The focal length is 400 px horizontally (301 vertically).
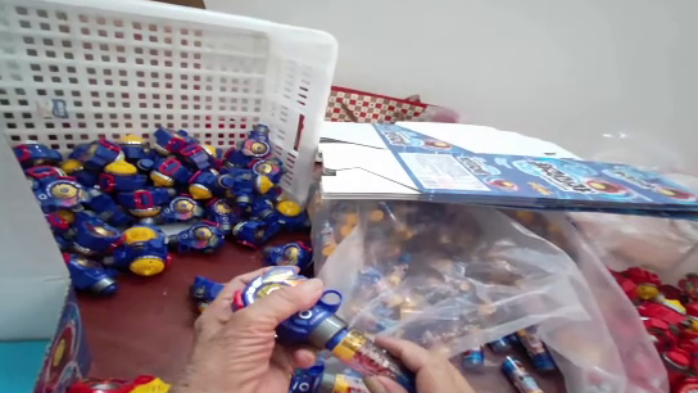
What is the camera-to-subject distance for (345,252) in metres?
0.49

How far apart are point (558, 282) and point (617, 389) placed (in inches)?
5.73

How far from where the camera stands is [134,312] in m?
0.48

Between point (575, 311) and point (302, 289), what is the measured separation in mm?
299

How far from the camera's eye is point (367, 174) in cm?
54.2

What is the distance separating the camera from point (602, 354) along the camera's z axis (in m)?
0.43

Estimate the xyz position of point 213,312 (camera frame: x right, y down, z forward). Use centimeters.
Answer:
(-8.9, 10.1, 26.0)

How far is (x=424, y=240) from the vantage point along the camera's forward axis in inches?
24.59

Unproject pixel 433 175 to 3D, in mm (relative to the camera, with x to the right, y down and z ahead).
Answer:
(116, -37, 549)

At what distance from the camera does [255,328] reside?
0.732ft

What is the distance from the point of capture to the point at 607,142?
1034 mm

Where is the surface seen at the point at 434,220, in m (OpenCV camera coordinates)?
(0.142, 0.052, 0.661)

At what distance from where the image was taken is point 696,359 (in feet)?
1.60

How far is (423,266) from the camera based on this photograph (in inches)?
21.48

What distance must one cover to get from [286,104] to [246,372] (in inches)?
24.03

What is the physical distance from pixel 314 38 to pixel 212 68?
0.20 m
